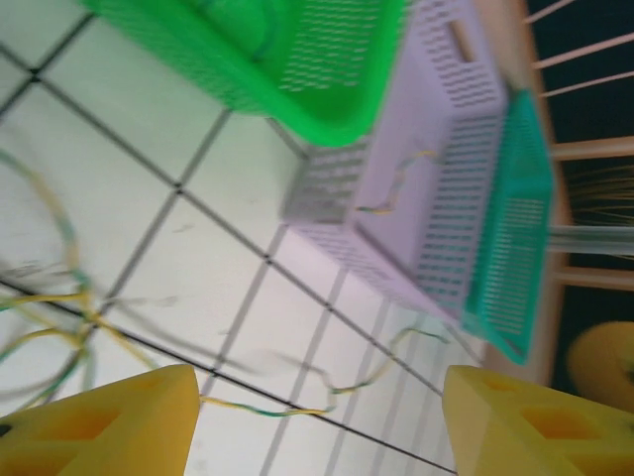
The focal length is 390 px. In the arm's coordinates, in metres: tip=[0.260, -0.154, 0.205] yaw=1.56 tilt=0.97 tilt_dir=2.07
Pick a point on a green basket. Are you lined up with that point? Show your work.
Green basket: at (307, 63)
Going straight down, the gripper lands at: (46, 292)
Error right in the picture: about 0.169 m
Error up in the picture: about 0.164 m
Picture right, in the arm's axes = (cos(yaw), sin(yaw)) = (cos(1.56), sin(1.56)) = (0.011, 1.000)
Picture up, in the arm's axes = (-sin(yaw), cos(yaw)) = (-1.000, 0.011)
Move = error right * picture right + error up * picture up = 0.169 * (0.011, 1.000) + 0.164 * (-1.000, 0.011) = (-0.162, 0.171) m
Target = tip + move = (0.260, -0.154) + (-0.162, 0.171) = (0.098, 0.017) m
Length of the move = sqrt((-0.162)^2 + 0.171^2) = 0.236 m
Lined up (within 0.02 m)? 0.236 >= 0.02, so no
